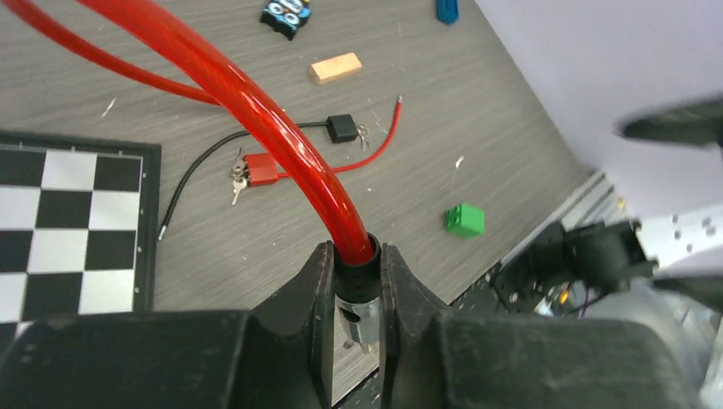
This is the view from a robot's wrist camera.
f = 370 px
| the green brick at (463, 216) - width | 5.2 centimetres |
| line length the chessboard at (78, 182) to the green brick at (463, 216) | 41.6 centimetres |
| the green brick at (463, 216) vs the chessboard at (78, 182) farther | the green brick |
